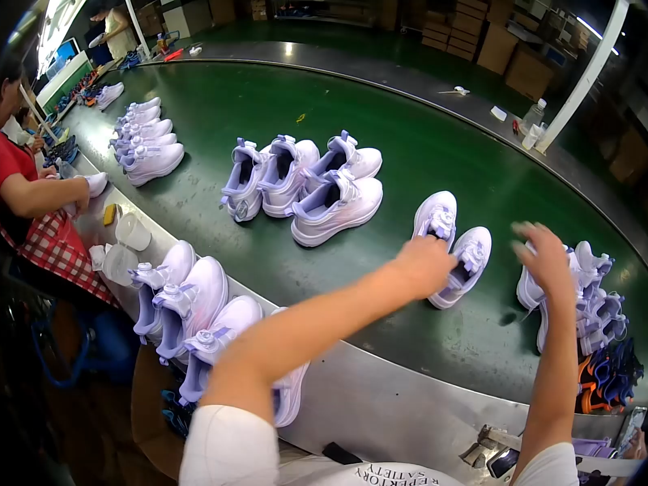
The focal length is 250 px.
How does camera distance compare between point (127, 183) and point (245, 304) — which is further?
point (127, 183)

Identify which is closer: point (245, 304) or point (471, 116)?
point (245, 304)

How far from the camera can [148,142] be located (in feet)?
1.944

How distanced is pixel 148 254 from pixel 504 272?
2.928 ft

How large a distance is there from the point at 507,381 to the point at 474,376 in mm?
99

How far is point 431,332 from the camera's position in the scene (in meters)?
0.453

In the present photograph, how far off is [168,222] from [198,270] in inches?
9.50

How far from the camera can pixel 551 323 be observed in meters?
0.208

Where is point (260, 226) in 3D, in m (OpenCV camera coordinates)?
(-0.147, -0.036, 0.563)

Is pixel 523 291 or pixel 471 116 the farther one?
pixel 471 116

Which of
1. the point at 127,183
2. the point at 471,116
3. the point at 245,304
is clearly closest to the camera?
the point at 245,304

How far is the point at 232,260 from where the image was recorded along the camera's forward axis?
0.526 metres

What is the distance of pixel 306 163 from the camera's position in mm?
545

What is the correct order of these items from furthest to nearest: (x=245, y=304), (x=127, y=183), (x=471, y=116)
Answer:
(x=471, y=116), (x=127, y=183), (x=245, y=304)

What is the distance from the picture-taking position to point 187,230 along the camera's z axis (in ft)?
1.842

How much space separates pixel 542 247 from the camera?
24.6 cm

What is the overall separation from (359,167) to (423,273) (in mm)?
325

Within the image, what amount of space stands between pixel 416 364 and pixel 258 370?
0.350 meters

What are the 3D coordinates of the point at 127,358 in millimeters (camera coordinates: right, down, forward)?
(-913, 537, 786)

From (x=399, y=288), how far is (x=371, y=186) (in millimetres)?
319

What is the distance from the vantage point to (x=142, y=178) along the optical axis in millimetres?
595

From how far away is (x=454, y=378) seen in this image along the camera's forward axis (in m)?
0.401

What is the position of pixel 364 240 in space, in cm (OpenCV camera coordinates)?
(9.2, -0.5, 55.7)
